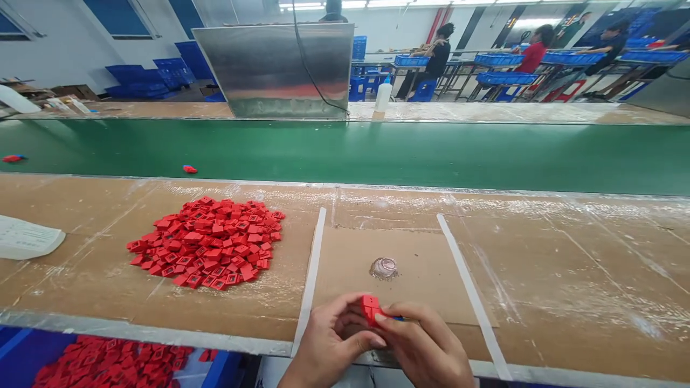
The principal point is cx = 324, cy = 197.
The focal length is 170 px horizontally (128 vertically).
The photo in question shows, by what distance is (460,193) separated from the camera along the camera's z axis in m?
0.466

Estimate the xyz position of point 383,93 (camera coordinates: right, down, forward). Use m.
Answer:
(0.297, -0.697, 0.873)

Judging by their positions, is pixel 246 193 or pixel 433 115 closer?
pixel 246 193

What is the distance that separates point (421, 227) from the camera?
1.248 ft

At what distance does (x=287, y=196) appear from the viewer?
462 millimetres

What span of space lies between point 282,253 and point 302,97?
903 mm

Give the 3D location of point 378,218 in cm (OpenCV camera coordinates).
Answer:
(12.3, 6.6, 40.0)

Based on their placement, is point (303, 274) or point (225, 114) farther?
point (225, 114)

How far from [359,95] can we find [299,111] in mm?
3085

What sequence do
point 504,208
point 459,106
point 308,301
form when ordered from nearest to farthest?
point 308,301
point 504,208
point 459,106

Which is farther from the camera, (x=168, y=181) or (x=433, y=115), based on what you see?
(x=433, y=115)

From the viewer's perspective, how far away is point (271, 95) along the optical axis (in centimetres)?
81.0

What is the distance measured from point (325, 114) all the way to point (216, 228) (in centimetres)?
87.1

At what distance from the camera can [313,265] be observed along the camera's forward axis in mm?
319

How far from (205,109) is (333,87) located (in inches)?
33.35

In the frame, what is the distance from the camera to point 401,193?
0.463 m

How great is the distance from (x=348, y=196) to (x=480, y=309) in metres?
0.349

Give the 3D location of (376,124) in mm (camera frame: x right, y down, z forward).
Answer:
(240, -455, 811)

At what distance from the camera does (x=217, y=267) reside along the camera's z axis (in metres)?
0.312

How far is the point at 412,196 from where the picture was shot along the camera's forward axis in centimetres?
45.4

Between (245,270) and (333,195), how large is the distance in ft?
0.938

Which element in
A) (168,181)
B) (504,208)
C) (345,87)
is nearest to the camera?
(504,208)

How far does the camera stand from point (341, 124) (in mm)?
854
